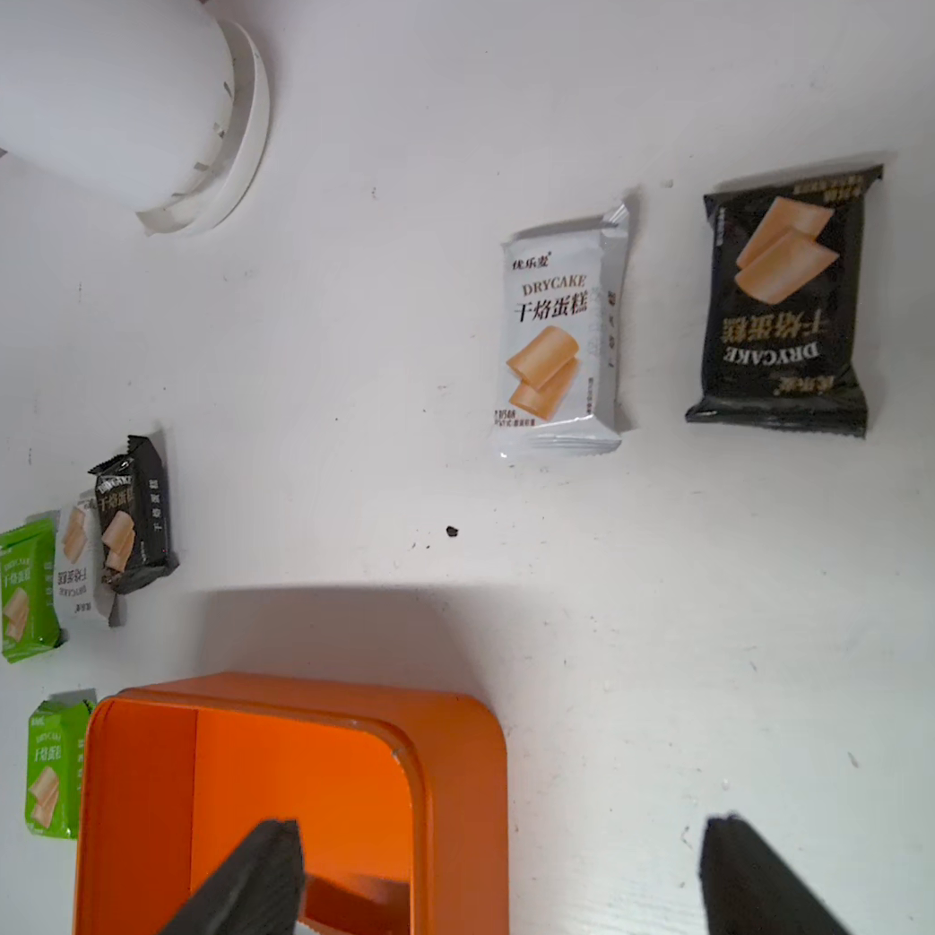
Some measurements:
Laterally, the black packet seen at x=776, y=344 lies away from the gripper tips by 8.8cm to the right.
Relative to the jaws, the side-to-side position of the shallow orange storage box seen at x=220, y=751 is 14.1cm to the left.
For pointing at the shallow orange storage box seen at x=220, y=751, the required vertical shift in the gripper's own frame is down.
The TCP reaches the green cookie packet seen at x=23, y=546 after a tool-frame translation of 30.9cm to the left, 10.9cm down and 27.4cm forward.
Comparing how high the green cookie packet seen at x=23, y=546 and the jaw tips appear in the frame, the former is higher.
